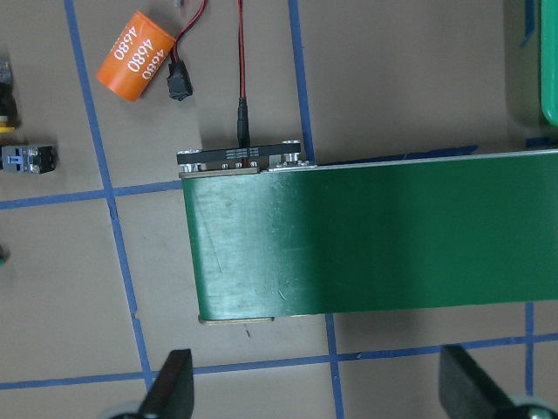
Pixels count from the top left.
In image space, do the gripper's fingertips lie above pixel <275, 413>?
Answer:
yes
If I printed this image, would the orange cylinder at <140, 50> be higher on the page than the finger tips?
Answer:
yes
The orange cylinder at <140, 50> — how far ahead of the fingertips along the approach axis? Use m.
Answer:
0.264 m
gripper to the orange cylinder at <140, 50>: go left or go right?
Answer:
left
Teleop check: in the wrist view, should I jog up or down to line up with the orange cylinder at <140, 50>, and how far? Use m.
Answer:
0.189 m up
